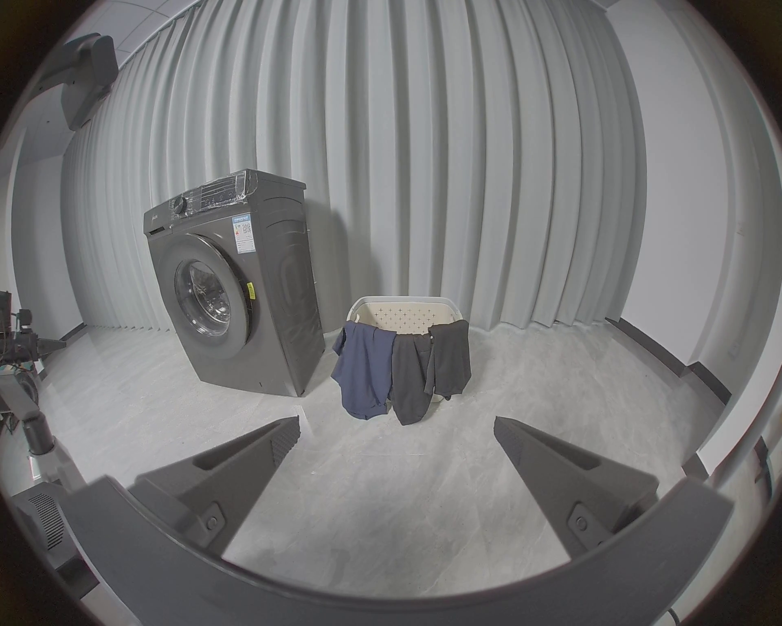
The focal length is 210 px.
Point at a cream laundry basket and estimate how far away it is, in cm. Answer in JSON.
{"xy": [403, 314], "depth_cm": 89.5}
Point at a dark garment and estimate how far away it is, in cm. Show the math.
Position in the image: (411, 351)
Edge pixels: (392, 379), (425, 379)
Span in pixels = 425 - 392 = 33 px
Real span ≈ 10.6 cm
Depth = focal length × real span / span in pixels = 210 × 10.6 / 33 = 67.5 cm
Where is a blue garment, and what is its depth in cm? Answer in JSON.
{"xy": [362, 370], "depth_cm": 67.5}
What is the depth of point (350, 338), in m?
0.653
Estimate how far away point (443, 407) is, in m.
0.771
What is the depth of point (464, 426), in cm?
68.1
